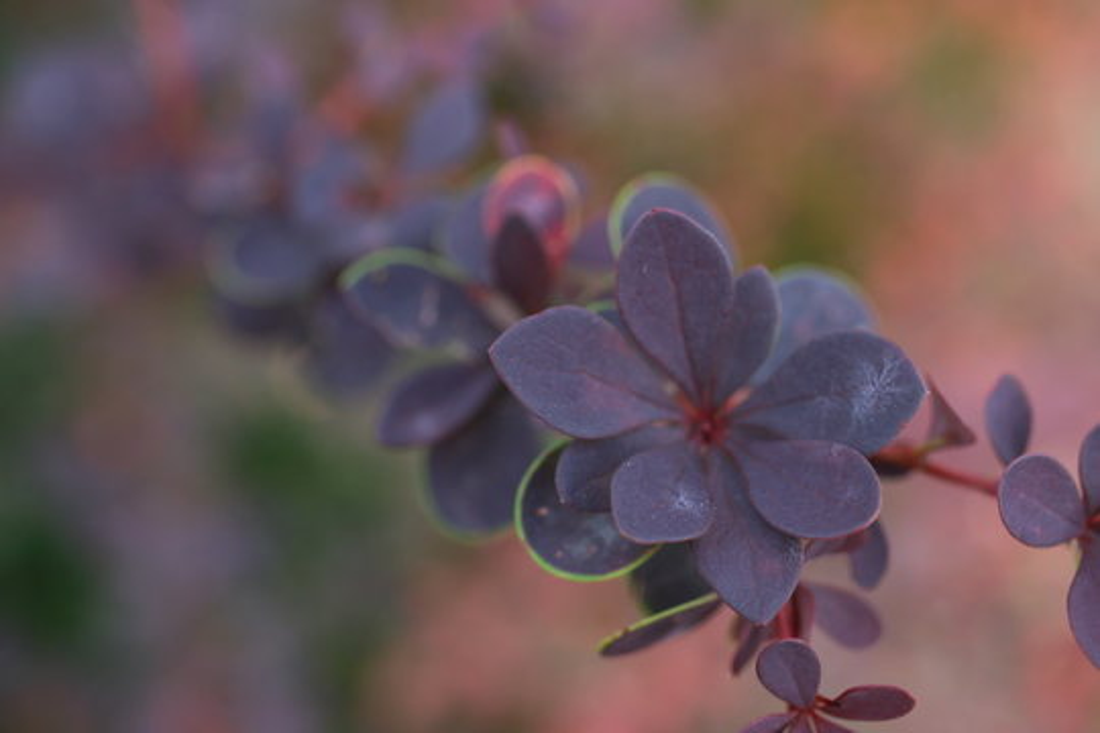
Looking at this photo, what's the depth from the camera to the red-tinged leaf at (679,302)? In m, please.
0.184 meters

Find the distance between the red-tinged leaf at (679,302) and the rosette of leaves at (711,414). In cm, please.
1.4 centimeters

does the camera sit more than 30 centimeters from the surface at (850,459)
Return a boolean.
False

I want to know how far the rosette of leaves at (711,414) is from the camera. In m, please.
0.190 meters

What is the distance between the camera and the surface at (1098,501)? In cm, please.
18.2 centimeters

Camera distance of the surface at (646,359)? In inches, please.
7.4 inches

